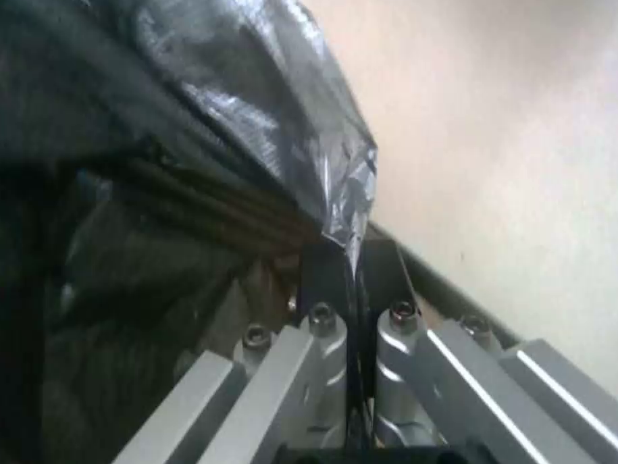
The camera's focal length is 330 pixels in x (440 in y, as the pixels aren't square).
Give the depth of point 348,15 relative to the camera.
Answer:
38.5 cm
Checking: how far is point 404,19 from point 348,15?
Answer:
7.1 cm
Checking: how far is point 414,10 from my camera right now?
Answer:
33.3 cm
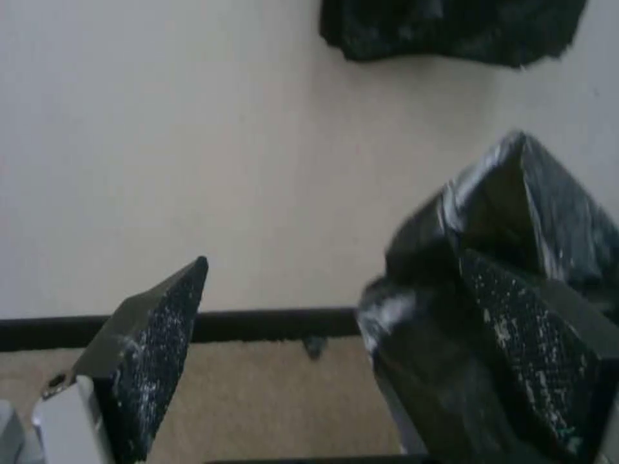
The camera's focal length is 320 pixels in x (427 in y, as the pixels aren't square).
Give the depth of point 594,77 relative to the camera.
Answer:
49.0 cm
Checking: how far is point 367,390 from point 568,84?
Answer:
49.4 cm
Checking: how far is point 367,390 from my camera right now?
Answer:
54.5 cm
